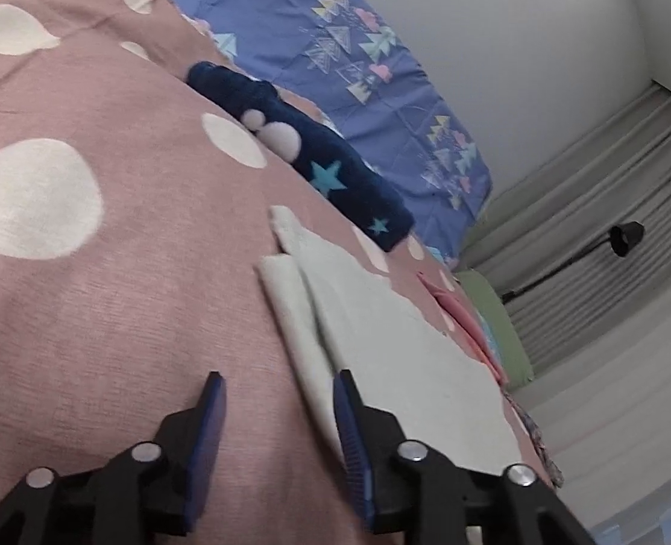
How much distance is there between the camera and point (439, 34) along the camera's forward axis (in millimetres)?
1165

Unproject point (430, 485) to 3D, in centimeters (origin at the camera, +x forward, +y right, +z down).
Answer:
(6.7, 2.1, 4.4)

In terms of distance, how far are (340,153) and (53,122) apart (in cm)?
39.6

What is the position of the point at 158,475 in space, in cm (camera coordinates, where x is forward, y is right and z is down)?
(6.5, -3.7, 4.4)

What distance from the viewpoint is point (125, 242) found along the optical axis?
124 mm

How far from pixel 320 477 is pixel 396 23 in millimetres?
1387

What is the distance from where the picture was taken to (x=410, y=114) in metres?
1.17

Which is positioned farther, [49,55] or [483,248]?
[483,248]

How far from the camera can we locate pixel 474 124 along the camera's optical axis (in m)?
1.51

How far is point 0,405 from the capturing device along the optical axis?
0.06 metres

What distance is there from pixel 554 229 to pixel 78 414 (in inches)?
74.17

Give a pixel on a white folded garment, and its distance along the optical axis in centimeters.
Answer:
[381,336], 25.9 centimeters

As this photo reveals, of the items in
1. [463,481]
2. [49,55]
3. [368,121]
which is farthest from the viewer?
[368,121]

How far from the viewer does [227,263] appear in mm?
169

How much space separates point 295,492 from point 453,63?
1.55 metres

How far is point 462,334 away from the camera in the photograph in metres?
0.59

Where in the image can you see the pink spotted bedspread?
(44, 319)

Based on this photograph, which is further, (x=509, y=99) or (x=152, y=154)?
(x=509, y=99)

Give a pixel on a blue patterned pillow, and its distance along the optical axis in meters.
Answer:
(347, 47), 0.960 meters

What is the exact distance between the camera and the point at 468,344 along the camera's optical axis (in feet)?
1.99
